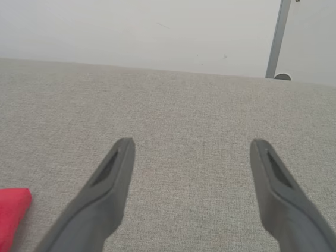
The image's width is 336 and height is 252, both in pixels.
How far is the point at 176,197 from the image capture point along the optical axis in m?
0.270

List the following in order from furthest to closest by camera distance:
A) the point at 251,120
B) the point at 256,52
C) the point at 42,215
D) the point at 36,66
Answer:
1. the point at 256,52
2. the point at 36,66
3. the point at 251,120
4. the point at 42,215

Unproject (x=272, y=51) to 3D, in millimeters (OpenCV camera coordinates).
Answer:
(239, -170, 644)

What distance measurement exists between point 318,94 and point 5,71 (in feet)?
1.571

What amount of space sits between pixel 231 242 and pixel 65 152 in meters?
0.183

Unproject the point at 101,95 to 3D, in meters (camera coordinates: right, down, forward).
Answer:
(-0.089, -0.042, 0.400)

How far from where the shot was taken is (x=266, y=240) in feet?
0.783

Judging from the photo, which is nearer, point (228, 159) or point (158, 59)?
point (228, 159)

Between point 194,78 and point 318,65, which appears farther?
point 318,65

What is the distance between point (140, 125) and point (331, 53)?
594 millimetres

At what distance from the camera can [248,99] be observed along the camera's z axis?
40.1 centimetres

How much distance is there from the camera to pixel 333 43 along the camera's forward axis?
26.78 inches

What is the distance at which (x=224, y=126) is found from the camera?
34.9 cm

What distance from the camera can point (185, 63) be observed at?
0.683 metres

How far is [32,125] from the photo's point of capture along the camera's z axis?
34.5cm

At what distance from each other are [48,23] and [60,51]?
0.233 feet

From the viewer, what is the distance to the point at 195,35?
63.9 cm

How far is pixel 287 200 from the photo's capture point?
0.079m

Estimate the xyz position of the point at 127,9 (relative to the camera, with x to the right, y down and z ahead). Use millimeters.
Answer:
(-89, -254, 625)

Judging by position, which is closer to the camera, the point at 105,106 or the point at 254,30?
the point at 105,106

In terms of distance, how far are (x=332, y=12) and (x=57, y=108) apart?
24.94 inches

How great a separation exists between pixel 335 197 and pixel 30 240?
0.865ft

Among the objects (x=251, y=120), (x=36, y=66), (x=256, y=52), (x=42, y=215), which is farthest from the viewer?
(x=256, y=52)
